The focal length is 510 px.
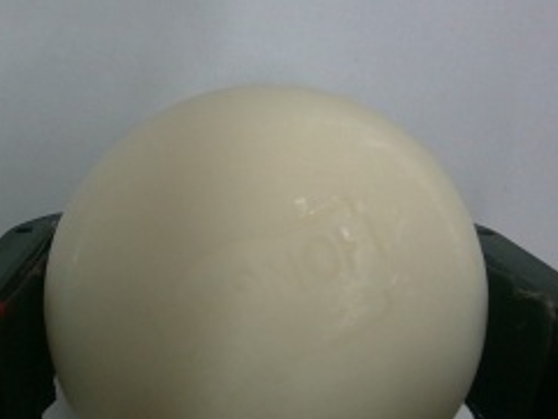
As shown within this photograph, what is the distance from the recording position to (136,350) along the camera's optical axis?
0.065 meters

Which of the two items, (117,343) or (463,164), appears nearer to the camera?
(117,343)

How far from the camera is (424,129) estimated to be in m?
0.113

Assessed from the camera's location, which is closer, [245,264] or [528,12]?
[245,264]

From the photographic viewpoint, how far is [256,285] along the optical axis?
0.213ft

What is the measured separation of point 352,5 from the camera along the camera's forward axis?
0.366 feet

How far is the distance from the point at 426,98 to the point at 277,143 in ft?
0.183

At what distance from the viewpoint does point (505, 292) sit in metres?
0.081

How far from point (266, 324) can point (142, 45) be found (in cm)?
7.0

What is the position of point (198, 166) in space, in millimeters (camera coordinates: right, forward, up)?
(-11, 67, 6)

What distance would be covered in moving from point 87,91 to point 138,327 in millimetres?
60

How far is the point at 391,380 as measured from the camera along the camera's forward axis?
0.069 m

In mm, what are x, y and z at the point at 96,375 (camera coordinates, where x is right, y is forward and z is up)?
(-25, 67, -23)

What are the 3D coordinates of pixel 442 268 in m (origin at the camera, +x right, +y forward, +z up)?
(0.022, 0.074, -0.008)

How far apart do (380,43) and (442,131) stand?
0.023 m

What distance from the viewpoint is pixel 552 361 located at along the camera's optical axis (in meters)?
0.072

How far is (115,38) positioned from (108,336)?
0.221 feet

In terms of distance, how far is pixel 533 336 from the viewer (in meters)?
0.075

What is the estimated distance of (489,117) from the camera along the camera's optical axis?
0.377 feet
